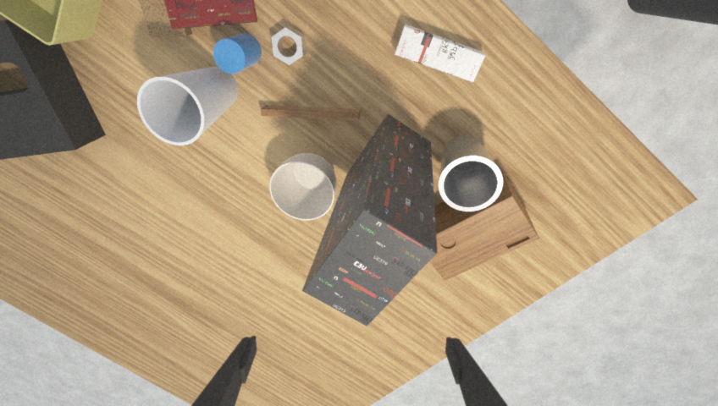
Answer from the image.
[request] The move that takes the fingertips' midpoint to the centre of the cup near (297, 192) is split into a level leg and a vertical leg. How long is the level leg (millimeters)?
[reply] ~142 millimeters
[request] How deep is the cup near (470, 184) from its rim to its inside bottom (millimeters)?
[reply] ~75 millimeters
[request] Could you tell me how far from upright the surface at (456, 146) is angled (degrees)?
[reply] ~6 deg
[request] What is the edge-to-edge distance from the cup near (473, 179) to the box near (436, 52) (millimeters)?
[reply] ~61 millimeters
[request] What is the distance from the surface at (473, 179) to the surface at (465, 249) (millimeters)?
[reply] ~80 millimeters
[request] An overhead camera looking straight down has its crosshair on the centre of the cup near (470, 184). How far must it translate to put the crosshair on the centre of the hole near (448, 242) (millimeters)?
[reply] ~83 millimeters
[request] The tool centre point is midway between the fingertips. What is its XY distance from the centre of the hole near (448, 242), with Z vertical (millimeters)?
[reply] ~159 millimeters
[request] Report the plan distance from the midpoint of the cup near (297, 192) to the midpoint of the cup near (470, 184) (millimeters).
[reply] ~185 millimeters
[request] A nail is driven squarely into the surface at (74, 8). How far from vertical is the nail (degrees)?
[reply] ~90 deg
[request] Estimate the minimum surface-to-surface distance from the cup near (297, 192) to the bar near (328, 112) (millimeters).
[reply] ~41 millimeters
